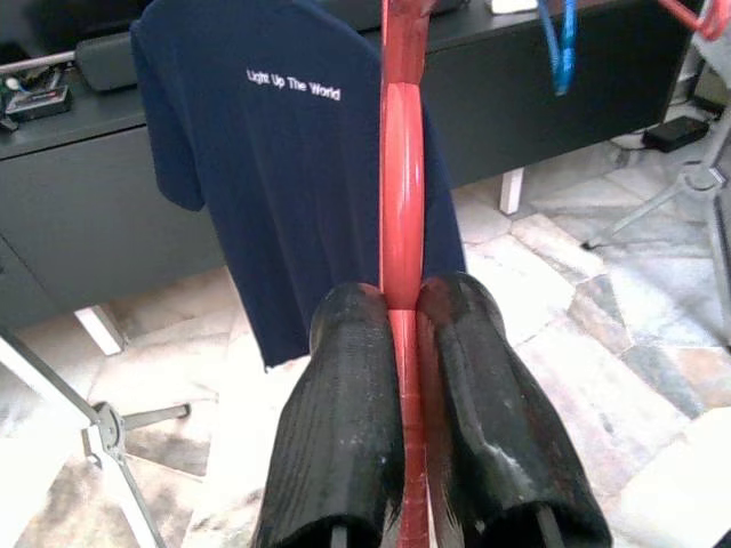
- Farther one, point [634, 450] or point [249, 399]? Use a full sentence.
- Out of point [634, 450] and point [249, 399], the one further from the camera is point [249, 399].
- Which one is more in the foreground, point [162, 113] or point [47, 507]? Use a full sentence.
- Between point [162, 113] and point [47, 507], the one more in the foreground is point [162, 113].
- Estimate depth: point [157, 80]. [millimeters] Use a full sentence.
- Along the camera's viewing axis, point [157, 80] is 463 millimeters out.
- Report the depth value at point [160, 400]. [millimeters] Use a full sentence.
- The z-distance from the camera to point [160, 400] is 910 millimeters.
- the depth at point [142, 336], in millimeters? Use a full sentence.
- From the viewpoint of this photo, point [142, 336] is 1043 millimeters away.
